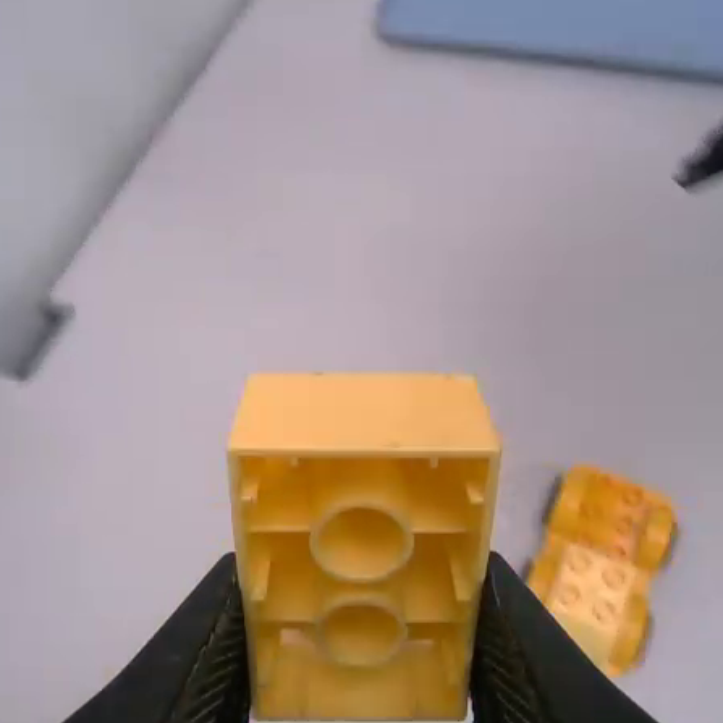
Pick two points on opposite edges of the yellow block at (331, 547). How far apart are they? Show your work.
Actual size: about 3.2 cm
Edge pixels: (235, 547), (489, 547)
Size in the image = 489 - 235 = 254 px
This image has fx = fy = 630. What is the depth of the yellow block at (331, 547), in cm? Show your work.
Distance from the camera = focal length * actual size / size in the image = 630 * 3.2 / 254 = 7.9 cm
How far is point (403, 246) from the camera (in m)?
0.448
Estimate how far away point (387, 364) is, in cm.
40.5
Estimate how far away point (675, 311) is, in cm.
39.1
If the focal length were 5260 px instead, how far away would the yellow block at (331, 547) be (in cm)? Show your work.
Distance from the camera = focal length * actual size / size in the image = 5260 * 3.2 / 254 = 66.3 cm
